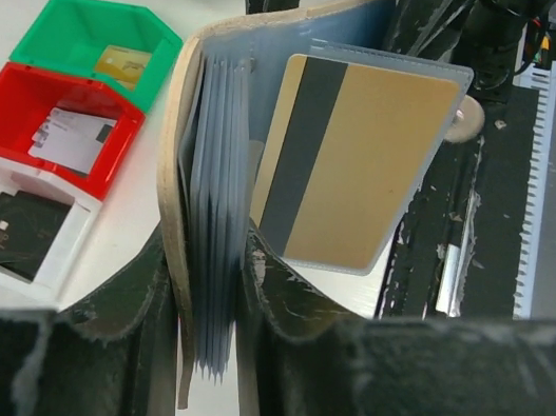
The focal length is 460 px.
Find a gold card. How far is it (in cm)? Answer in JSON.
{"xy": [360, 115], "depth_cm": 15.0}
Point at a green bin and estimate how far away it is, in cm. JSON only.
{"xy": [83, 27], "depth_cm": 63.8}
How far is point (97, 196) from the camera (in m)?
0.507
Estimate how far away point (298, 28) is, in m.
0.141
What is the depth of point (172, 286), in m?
0.089
